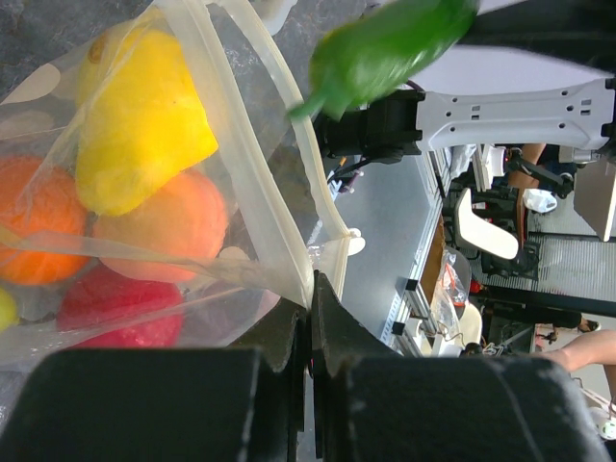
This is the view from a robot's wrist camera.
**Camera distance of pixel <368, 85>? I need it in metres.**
0.140 metres

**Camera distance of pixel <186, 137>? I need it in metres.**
0.214 metres

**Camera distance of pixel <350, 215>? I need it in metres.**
0.649 metres

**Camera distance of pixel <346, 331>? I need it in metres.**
0.091 metres

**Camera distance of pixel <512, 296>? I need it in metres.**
4.152 metres

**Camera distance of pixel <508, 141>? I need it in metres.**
0.426 metres

